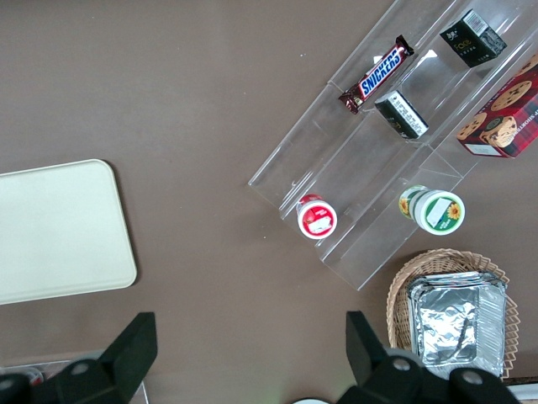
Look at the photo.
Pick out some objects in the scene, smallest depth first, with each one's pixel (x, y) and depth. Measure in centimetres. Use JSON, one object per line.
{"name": "white green plastic container", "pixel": [436, 212], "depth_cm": 38.9}
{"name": "white red plastic container", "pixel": [317, 220], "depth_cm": 41.4}
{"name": "small black box", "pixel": [393, 106], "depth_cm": 42.0}
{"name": "chocolate bar", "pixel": [356, 96], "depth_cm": 48.9}
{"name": "clear acrylic shelf", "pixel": [359, 165], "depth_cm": 60.7}
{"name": "round wicker basket", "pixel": [443, 261], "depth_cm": 62.6}

